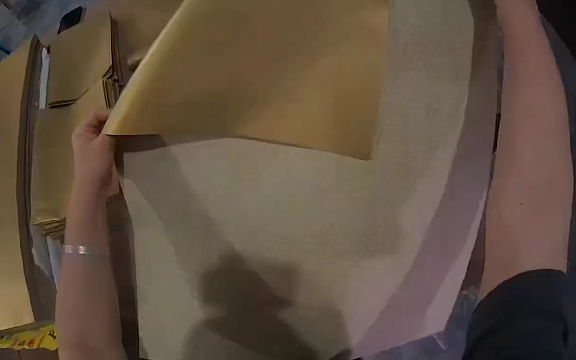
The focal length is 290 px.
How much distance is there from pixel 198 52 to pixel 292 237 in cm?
22.2

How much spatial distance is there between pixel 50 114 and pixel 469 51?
0.70m

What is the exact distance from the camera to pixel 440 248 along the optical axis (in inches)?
12.93

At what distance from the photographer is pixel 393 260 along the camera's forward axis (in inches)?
12.65

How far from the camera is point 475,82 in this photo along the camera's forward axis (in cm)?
26.6

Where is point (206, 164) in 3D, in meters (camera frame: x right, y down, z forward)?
(-0.095, -0.019, 0.334)

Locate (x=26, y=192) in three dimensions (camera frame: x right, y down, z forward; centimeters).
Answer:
(-44.5, 1.8, 35.3)

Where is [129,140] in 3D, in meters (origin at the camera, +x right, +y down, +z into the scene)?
(-0.199, -0.052, 0.331)

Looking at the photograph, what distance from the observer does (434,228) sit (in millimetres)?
315

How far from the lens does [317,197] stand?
30.8 centimetres

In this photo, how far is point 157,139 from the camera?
0.33 meters

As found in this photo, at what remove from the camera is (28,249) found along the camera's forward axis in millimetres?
314

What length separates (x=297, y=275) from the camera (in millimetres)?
332

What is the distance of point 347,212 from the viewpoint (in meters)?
0.30

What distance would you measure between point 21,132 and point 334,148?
55.0cm
